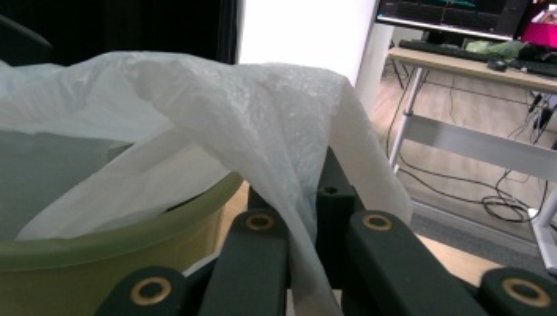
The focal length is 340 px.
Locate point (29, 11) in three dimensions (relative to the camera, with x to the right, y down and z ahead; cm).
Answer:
(-86.3, -50.5, 113.5)

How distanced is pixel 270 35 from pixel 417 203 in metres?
1.16

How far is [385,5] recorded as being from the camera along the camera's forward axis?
1.64m

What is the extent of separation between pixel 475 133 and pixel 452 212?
16.04 inches

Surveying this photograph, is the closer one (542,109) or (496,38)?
(496,38)

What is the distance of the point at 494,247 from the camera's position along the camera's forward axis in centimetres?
156.3

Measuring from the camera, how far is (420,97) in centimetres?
365.3

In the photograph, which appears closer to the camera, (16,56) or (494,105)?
(16,56)

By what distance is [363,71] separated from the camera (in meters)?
1.82

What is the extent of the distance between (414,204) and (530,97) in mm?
3280

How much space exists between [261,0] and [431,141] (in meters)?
1.15

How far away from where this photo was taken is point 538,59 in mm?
1478

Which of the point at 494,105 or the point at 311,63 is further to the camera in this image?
the point at 494,105

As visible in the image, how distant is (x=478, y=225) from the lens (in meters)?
1.68

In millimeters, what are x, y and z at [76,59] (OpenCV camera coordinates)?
(-825, -403, 1355)

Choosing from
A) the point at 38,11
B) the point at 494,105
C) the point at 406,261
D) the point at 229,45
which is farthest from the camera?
the point at 494,105

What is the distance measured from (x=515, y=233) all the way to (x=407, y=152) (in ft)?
2.65

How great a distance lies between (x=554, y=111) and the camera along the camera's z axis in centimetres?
310.8

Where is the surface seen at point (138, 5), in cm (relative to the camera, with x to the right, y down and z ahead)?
(-61.5, -66.7, 145.4)

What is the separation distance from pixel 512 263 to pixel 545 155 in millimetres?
530

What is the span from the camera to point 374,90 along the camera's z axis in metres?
2.32

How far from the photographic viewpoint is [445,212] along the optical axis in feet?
5.66

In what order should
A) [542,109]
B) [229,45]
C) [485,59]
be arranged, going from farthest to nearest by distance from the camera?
[542,109], [229,45], [485,59]
